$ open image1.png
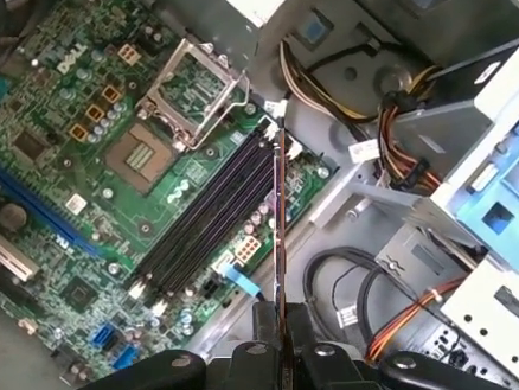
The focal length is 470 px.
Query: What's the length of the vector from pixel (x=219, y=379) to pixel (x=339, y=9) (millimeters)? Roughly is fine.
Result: 311
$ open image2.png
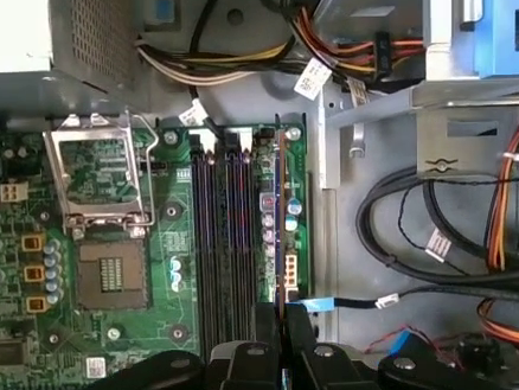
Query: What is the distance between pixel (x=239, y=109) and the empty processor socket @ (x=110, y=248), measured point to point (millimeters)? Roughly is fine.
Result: 113
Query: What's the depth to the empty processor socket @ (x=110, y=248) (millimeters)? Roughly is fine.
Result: 275
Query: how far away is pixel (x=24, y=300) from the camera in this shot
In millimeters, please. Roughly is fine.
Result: 276
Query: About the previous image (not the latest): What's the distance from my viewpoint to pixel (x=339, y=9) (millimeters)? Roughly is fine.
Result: 353
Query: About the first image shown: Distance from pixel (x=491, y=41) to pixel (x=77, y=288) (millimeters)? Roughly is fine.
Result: 318
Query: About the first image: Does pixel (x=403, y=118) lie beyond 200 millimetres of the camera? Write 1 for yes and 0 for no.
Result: 1
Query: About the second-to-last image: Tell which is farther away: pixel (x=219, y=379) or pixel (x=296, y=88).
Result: pixel (x=296, y=88)
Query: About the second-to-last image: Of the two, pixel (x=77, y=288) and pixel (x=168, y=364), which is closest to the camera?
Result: pixel (x=168, y=364)
